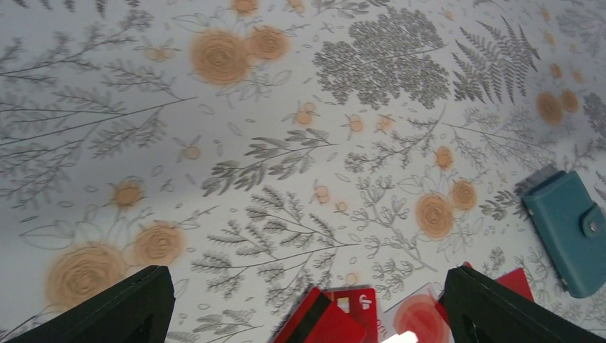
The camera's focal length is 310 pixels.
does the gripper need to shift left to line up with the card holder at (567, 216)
No
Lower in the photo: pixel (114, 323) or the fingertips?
Pixel (114, 323)
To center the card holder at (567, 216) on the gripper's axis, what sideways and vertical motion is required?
Right 0.250 meters, down 0.093 meters
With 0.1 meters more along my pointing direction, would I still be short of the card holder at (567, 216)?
Yes
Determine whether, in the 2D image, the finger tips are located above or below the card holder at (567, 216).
Below
